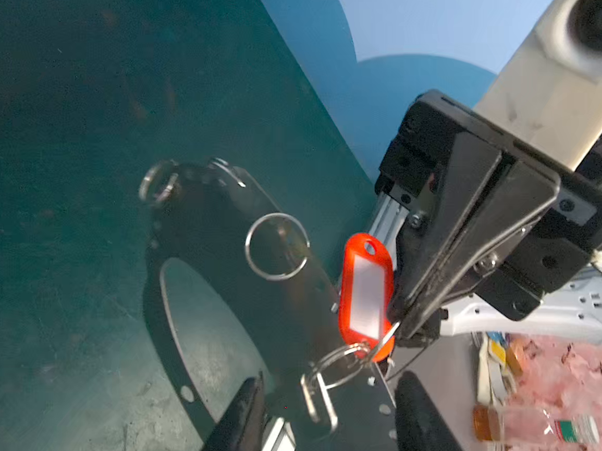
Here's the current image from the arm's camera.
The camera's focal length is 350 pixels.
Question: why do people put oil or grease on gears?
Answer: it cuts down friction and wear so the gears run smoothly and last longer.

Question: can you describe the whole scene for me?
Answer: a dark, curved plate with several metal rings is in front of a dark green surface, with a red-orange tag hanging next to it. a black gripper on a pale arm reaches in from the right, and the tips of another gripper show at the bottom. there's a blue wall behind, and a clear bottle near some pink stuff in the lower right corner.

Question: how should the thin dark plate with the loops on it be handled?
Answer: gently, without bending it

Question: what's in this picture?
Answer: a black robot gripper is by a small bright tag and a dark plate with metal rings, over a dark green surface.

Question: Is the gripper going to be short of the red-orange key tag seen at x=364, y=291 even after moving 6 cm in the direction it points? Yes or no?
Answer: No

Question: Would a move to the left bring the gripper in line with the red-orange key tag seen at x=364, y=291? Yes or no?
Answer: No

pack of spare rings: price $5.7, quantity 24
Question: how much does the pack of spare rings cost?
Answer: $5.7

